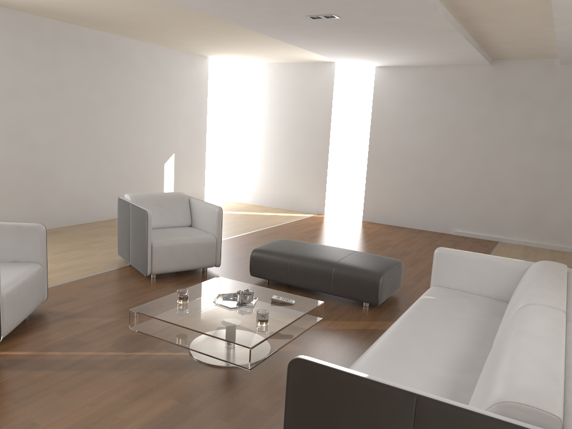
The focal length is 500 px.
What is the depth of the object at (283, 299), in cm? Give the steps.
Endpoints: (271, 297), (295, 302)
True size ~ 16.5 cm
Apparent size = sqrt((295 - 271)**2 + (302 - 297)**2) = 25 px
Distance = focal length * true size / apparent size = 500 * 16.5 / 25 = 330.0 cm
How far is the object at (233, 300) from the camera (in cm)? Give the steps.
Endpoints: (213, 302), (258, 299)
True size ~ 29.9 cm
Apparent size = sqrt((258 - 213)**2 + (302 - 299)**2) = 45 px
Distance = focal length * true size / apparent size = 500 * 29.9 / 45 = 332.2 cm
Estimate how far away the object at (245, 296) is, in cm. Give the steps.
Endpoints: (236, 293), (253, 293)
True size ~ 11.2 cm
Apparent size = 253 - 236 = 17 px
Distance = focal length * true size / apparent size = 500 * 11.2 / 17 = 329.4 cm
